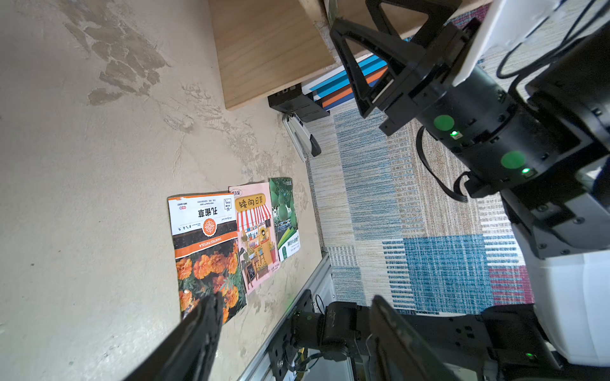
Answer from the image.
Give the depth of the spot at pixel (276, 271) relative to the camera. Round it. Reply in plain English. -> That's 44 centimeters.
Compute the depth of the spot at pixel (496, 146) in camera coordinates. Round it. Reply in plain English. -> 17 centimeters, roughly.
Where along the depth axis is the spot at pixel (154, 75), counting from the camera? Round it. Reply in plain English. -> Roughly 27 centimeters from the viewpoint.
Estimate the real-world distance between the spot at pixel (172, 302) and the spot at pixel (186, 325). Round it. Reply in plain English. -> Close to 22 centimeters.
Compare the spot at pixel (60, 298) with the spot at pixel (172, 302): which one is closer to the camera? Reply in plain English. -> The spot at pixel (60, 298) is closer to the camera.
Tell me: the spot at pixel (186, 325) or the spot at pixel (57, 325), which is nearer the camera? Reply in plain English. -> the spot at pixel (186, 325)
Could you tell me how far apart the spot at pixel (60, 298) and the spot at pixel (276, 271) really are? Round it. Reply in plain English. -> Somewhere around 32 centimeters.
